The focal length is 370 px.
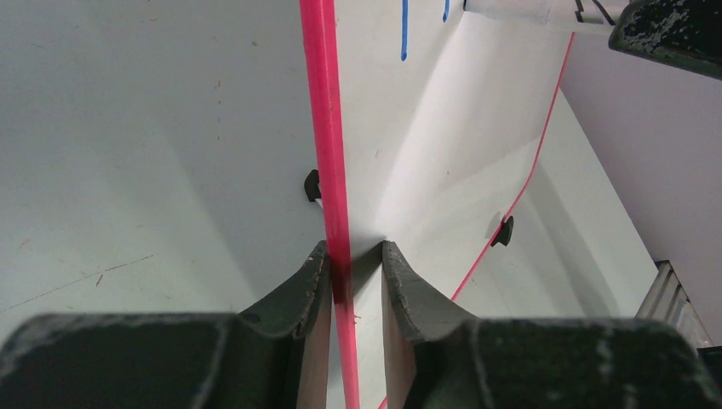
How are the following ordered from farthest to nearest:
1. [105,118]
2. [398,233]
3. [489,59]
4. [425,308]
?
[105,118], [489,59], [398,233], [425,308]

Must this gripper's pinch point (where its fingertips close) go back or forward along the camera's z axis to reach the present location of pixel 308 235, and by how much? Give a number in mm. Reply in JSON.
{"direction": "forward", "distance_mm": 130}

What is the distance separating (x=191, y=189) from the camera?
0.792ft

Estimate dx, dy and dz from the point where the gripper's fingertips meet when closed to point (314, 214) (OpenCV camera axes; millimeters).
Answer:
(-37, -12, 138)

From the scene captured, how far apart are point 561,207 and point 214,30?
0.479 meters

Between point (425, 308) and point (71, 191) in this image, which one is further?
point (71, 191)

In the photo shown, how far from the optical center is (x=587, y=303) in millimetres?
464

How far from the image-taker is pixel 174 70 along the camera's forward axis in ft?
0.860

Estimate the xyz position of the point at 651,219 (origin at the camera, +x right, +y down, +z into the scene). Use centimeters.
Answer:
(53.2, 2.7, 66.9)

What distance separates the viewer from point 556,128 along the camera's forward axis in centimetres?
60.0

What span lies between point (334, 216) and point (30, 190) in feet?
0.618

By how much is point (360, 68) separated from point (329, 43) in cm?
1.5

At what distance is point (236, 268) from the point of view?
24.0 cm

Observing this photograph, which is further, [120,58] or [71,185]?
[120,58]

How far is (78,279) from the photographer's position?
0.193 meters

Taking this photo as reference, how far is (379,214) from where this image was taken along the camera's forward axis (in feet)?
0.443

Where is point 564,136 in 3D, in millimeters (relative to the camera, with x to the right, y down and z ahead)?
(334, -113, 604)

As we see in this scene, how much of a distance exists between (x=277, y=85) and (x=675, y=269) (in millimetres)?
771

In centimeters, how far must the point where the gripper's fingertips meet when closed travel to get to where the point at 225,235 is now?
13.1

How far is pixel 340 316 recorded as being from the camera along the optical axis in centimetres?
14.4

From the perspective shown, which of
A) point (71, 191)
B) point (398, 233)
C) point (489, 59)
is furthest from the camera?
point (71, 191)

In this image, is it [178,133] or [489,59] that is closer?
[489,59]

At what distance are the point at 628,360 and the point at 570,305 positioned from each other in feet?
1.574

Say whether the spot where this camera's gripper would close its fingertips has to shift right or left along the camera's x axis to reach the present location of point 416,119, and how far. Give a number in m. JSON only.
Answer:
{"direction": "right", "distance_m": 0.021}

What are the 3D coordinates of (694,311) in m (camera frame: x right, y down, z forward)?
(0.600, 0.193, 0.658)

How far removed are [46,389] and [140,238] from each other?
0.214 metres

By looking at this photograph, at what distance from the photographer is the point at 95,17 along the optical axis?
0.244 meters
